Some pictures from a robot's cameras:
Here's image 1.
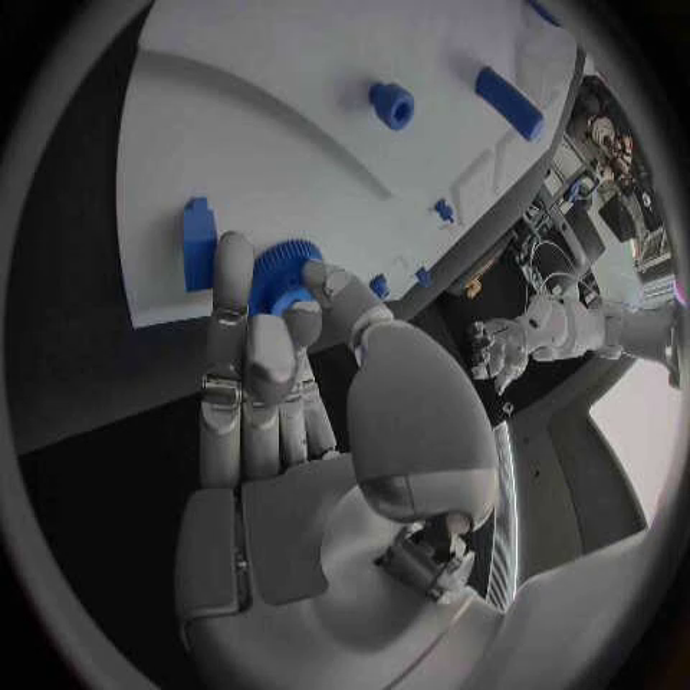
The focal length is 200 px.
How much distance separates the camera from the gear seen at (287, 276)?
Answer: 11.9cm
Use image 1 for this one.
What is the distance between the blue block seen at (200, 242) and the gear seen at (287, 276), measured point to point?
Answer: 6.7cm
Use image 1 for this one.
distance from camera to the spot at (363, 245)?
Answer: 16.0cm
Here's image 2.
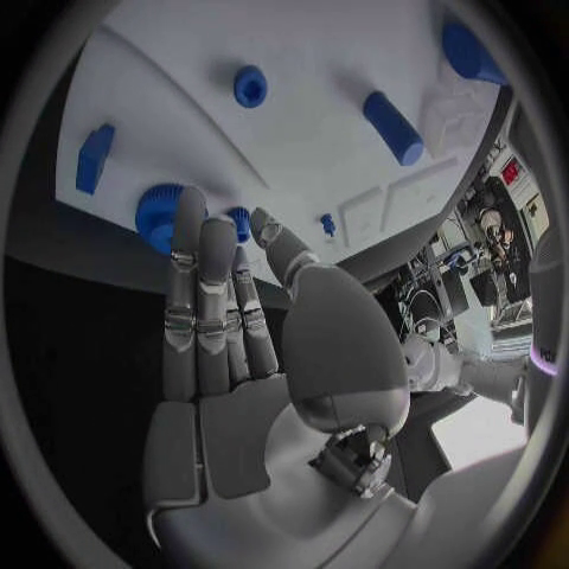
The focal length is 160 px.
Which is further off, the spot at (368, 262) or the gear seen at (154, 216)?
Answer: The spot at (368, 262)
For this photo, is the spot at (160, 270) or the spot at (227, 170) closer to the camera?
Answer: The spot at (227, 170)
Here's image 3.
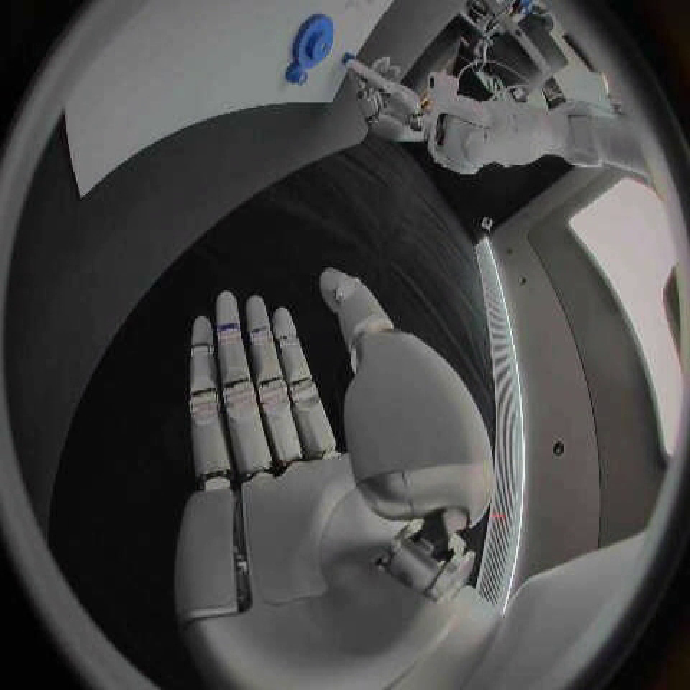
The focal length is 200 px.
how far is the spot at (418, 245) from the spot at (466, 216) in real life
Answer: 185.6cm
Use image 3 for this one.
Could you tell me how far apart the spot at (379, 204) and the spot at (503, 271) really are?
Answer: 206.4cm
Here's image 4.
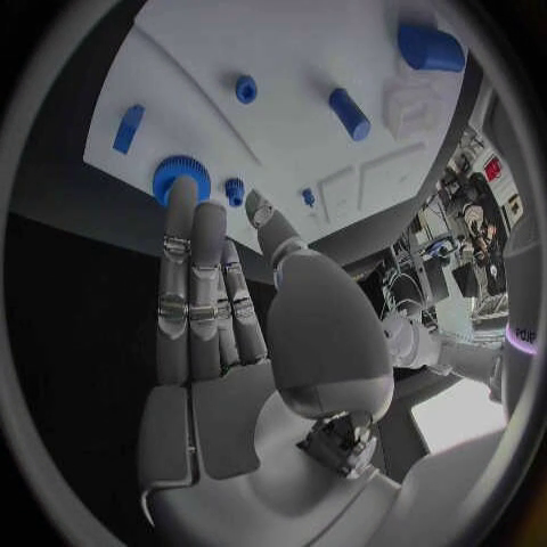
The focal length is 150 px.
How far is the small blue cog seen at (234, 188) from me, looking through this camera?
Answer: 15.3cm
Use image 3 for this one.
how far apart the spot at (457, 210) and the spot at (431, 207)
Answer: 95.9cm
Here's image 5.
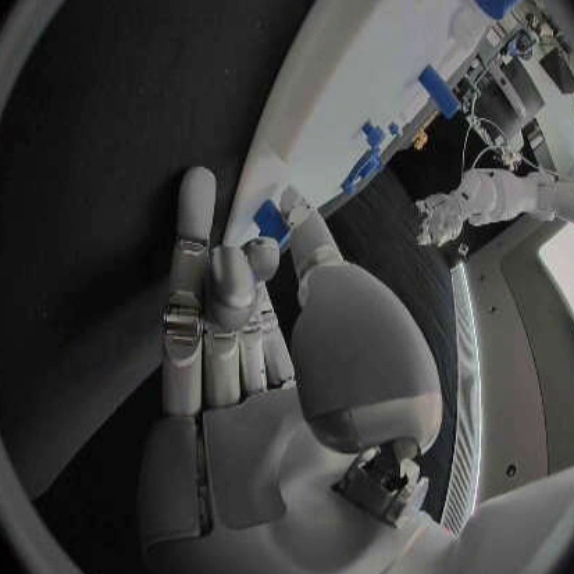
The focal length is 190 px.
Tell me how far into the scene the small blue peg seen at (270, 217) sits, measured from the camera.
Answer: 12.8cm
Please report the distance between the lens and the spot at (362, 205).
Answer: 137.1cm
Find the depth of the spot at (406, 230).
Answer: 172.9cm
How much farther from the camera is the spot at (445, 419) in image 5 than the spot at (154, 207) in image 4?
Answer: 83.5cm
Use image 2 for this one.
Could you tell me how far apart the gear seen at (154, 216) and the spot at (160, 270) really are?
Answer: 12.1cm
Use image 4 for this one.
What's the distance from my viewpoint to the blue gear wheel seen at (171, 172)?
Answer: 11.1cm
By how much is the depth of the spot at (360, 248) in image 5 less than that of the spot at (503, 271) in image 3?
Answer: 76.8cm
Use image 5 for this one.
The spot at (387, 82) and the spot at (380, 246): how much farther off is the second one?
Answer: 122.6cm
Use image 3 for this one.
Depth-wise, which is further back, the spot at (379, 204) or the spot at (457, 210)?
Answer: The spot at (457, 210)
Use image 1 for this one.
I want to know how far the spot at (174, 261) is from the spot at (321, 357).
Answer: 74.6cm
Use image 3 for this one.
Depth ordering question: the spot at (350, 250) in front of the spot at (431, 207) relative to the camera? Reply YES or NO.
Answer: YES
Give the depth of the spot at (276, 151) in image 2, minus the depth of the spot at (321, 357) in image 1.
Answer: -72.4cm
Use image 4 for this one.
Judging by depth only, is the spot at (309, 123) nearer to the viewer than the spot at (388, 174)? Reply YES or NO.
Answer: YES
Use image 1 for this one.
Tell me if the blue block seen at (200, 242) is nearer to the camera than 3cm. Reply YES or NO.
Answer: NO
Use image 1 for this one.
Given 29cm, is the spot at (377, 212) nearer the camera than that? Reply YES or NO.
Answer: YES
